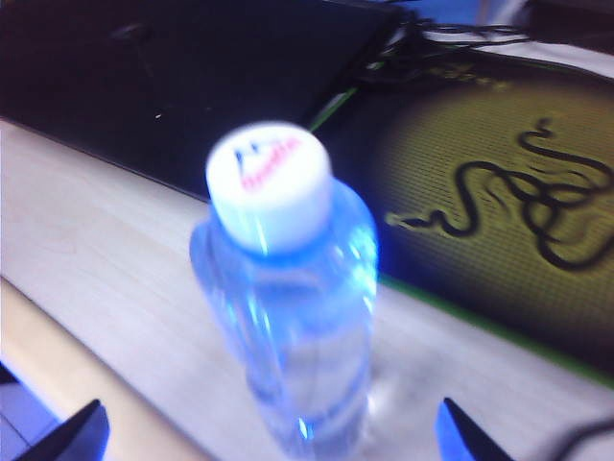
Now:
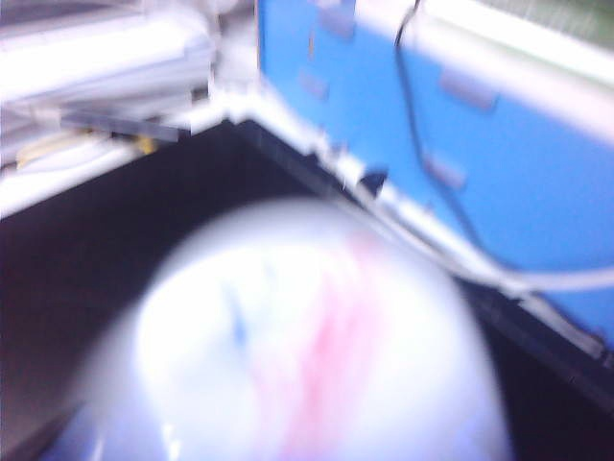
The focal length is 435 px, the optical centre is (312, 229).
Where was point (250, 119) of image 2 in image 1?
out of view
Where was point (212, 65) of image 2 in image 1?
out of view
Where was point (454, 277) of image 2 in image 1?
out of view
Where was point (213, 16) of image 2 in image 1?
out of view
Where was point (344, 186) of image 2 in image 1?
out of view
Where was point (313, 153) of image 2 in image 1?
out of view
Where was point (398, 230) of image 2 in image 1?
out of view
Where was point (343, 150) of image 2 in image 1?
out of view
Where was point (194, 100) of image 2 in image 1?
out of view
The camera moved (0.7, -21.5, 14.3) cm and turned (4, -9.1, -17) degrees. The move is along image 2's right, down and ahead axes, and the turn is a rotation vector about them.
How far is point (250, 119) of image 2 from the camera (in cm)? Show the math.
Same point in image 1: out of view, so can't triangulate
Depth ≈ 38.8 cm
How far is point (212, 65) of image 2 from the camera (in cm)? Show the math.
Same point in image 1: out of view, so can't triangulate
Depth ≈ 53.4 cm
